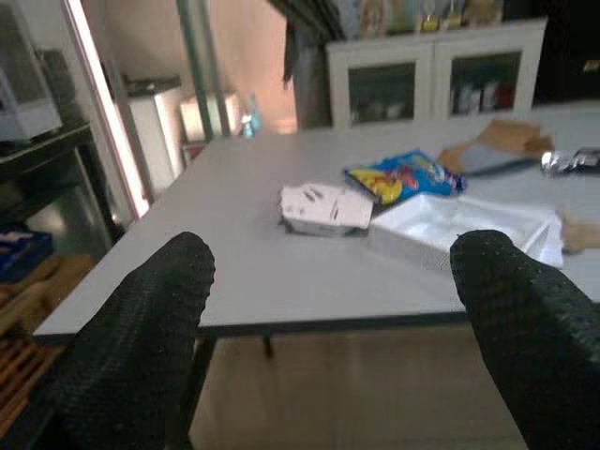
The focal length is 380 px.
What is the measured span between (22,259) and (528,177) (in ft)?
4.159

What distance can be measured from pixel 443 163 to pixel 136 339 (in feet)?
2.004

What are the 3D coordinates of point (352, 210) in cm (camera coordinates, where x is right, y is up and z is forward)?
(6.3, 1.4, 46.0)

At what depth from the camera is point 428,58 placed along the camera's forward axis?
1.257 metres

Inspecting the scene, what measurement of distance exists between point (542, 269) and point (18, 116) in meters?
1.480

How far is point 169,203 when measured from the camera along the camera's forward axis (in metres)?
0.612

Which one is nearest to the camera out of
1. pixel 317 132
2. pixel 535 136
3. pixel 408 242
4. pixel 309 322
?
pixel 309 322

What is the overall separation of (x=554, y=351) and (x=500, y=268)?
0.066 ft

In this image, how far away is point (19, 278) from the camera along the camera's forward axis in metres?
1.077

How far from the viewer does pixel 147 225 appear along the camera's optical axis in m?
0.546

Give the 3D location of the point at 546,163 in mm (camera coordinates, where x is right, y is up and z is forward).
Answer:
(362, 85, 552)

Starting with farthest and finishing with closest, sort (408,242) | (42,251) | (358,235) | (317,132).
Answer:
(42,251), (317,132), (358,235), (408,242)

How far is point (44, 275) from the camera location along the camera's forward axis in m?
1.175

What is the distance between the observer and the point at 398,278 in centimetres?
36.4

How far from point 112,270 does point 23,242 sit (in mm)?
909

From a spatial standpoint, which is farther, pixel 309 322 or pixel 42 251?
pixel 42 251

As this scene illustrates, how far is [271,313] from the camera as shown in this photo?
0.338 m

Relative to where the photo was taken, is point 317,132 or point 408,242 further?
point 317,132

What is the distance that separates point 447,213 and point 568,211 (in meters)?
0.147

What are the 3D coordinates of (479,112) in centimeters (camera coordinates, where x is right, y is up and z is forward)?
(63.8, 38.9, 133.9)

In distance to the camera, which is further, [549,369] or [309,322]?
[309,322]

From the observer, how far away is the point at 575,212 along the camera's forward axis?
0.439m

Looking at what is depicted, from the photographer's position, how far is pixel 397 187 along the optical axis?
19.10 inches
